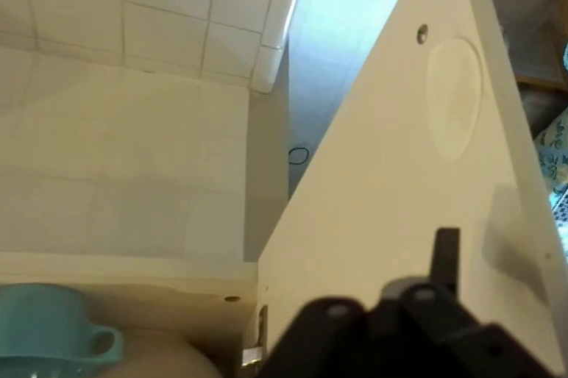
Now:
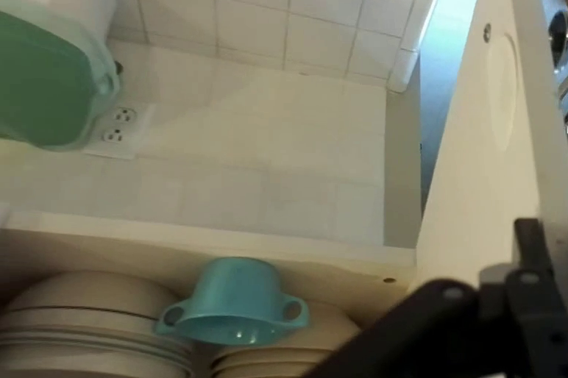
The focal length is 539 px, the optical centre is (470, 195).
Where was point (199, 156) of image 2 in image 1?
[10, 165]
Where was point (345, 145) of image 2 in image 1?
[199, 150]
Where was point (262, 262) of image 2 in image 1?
[64, 288]
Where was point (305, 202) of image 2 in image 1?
[149, 215]
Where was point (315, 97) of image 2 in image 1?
[163, 97]
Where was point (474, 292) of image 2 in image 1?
on the gripper
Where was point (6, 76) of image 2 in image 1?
out of view
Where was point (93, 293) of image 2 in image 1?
out of view
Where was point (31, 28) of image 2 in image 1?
out of view
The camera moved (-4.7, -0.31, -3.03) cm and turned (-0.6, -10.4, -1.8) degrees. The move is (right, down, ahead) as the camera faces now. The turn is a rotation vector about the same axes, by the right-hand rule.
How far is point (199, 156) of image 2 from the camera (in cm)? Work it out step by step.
In image 1: (10, 165)
Lens distortion: small
Without the rotation = (10, 165) rotated by (0.6, 10.4, 1.8) degrees = (159, 152)
Shift in x = 159 - 199 = -40 px
Pixels from centre = 159 - 470 = -311 px
Depth = (focal length · move right - pixels from centre · move ahead) / shift = (539 · (-4.7) - (-311) · (-3.03)) / (-40) = (-2533.3 - 942.33) / (-40) = -3475.63 / (-40) = 86.9 cm
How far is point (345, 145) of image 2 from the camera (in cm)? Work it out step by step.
In image 1: (199, 150)
Lens distortion: small
Without the rotation = (199, 150) rotated by (0.6, 10.4, 1.8) degrees = (314, 141)
Shift in x = 314 - 345 = -31 px
Pixels from centre = 314 - 470 = -156 px
Depth = (focal length · move right - pixels from centre · move ahead) / shift = (539 · (-4.7) - (-156) · (-3.03)) / (-31) = (-2533.3 - 472.68) / (-31) = -3005.98 / (-31) = 97.0 cm
